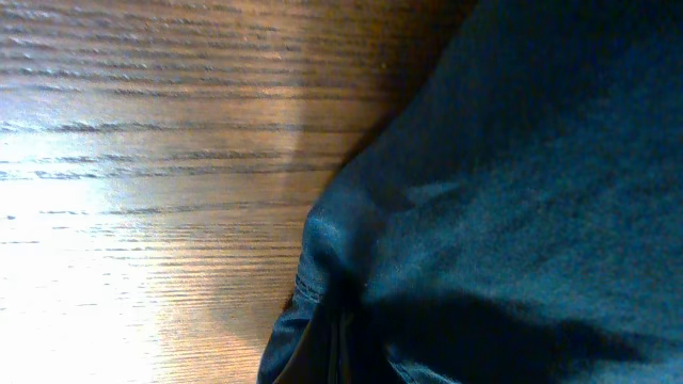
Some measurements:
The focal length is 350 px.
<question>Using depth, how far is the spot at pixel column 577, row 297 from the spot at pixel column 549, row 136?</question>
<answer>5.2 cm</answer>
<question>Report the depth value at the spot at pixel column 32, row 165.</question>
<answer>6.9 cm</answer>
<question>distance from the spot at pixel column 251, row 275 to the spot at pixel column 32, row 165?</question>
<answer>5.5 cm</answer>
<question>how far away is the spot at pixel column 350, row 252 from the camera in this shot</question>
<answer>9.3 cm</answer>
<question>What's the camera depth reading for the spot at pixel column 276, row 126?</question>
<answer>7.4 cm</answer>
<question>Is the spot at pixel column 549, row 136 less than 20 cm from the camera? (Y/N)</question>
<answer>Y</answer>
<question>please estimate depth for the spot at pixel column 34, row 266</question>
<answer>8.3 cm</answer>
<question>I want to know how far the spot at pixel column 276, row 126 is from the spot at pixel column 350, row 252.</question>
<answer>3.9 cm</answer>
